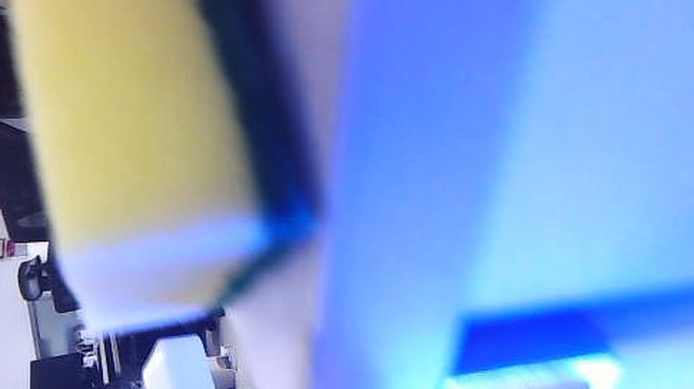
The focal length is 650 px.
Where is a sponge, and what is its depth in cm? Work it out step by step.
Location: (123, 107)
Edge pixels: (30, 135), (286, 82)
Span in pixels = √((286 - 30)² + (135 - 82)²) = 261 px
Physical span ≈ 3.4 cm
Distance from the camera = focal length · physical span / span in pixels = 650 · 3.4 / 261 = 8.5 cm
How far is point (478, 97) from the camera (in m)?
0.078
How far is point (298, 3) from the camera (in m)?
0.079
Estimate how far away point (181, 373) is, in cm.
32.2
